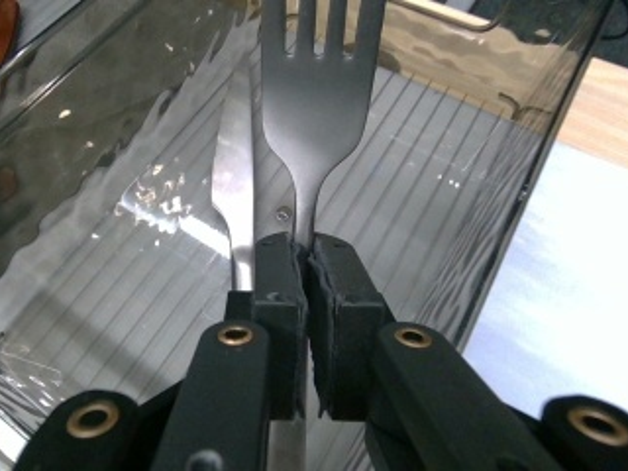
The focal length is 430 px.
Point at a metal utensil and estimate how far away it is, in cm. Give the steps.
Pixel: (232, 177)
Edges: (212, 172), (252, 172)
Span in the image = 252 - 212 = 40 px
Actual span ≈ 2.0 cm
Depth = focal length · actual span / span in the image = 430 · 2.0 / 40 = 21.5 cm
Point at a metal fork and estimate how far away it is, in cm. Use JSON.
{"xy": [316, 83], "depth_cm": 9.6}
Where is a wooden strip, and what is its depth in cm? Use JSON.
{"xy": [617, 126], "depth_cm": 23.9}
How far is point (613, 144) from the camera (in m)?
0.235
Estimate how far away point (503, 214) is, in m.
0.127
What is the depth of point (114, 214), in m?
0.209
